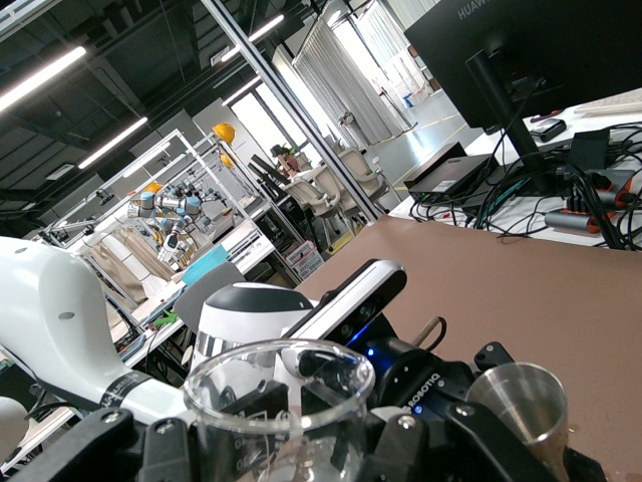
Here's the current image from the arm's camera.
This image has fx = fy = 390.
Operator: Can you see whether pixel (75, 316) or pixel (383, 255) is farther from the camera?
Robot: Pixel (383, 255).
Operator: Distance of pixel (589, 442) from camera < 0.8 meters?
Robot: Yes.
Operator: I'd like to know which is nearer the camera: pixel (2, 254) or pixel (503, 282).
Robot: Pixel (2, 254).
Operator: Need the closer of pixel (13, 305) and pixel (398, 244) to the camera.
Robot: Pixel (13, 305).
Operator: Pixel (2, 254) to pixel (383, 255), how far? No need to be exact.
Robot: 0.89 meters.
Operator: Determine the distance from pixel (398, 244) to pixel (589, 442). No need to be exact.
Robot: 0.75 meters.
